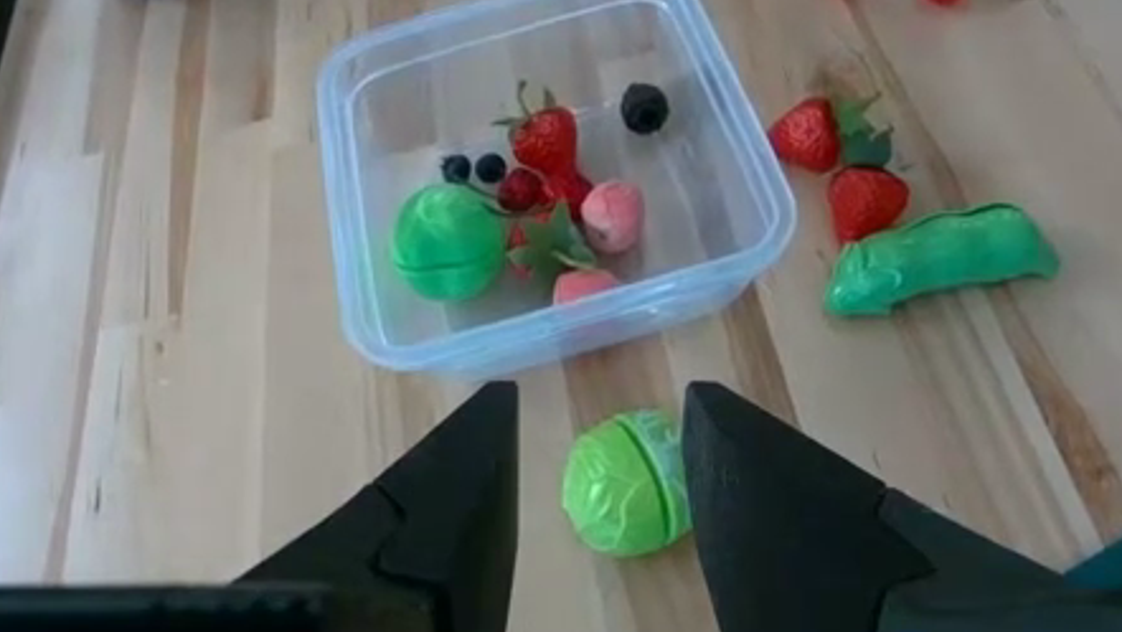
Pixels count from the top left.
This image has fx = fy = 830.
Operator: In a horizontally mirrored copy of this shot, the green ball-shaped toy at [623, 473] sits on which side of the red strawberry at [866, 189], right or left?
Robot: right
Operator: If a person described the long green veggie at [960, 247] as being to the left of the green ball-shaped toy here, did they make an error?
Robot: yes
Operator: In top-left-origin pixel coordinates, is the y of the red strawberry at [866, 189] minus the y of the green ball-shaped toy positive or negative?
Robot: negative
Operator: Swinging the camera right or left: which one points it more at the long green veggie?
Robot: right
